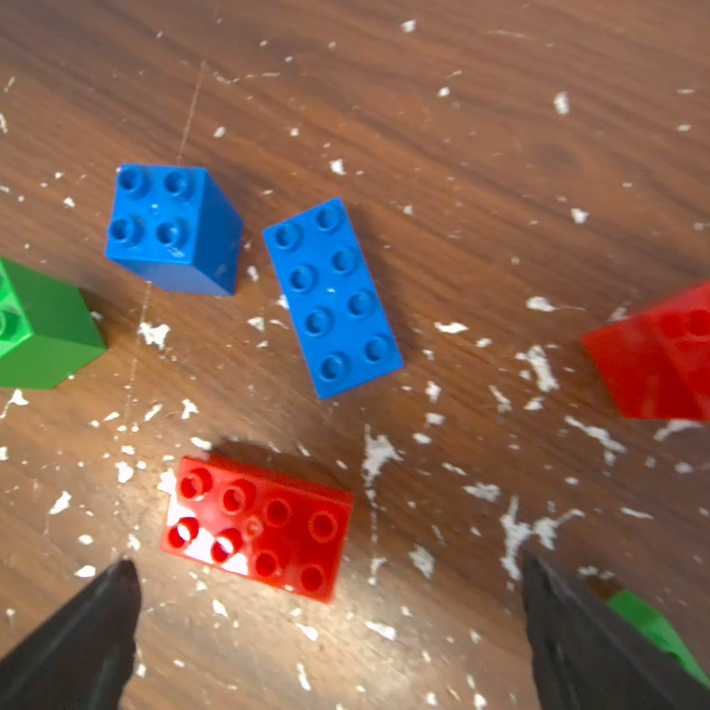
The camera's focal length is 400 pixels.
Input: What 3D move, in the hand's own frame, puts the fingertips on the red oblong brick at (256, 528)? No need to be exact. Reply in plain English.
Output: Measured from the fingertips in the tool frame, the red oblong brick at (256, 528) lies 1 inch to the left, 1 inch down and 1 inch forward.
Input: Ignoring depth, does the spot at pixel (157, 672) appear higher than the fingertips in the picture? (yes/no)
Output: No.
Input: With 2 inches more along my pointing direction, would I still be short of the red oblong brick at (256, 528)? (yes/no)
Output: No
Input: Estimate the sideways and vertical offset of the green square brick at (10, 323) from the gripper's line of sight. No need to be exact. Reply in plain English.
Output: Roughly 4 inches to the left and 1 inch up.
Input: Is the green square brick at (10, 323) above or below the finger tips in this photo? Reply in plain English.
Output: The green square brick at (10, 323) appears above the finger tips in the photo.
